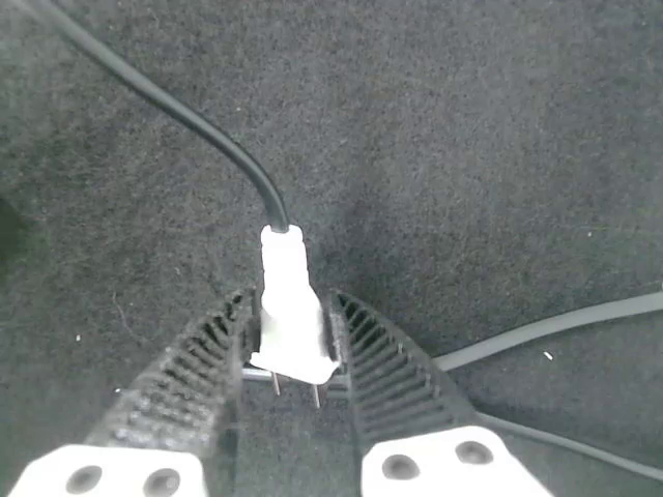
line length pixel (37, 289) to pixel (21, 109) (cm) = 6
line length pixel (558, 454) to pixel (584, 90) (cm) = 11
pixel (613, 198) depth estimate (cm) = 13
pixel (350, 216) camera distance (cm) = 14
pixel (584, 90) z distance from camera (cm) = 13
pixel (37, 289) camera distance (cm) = 15
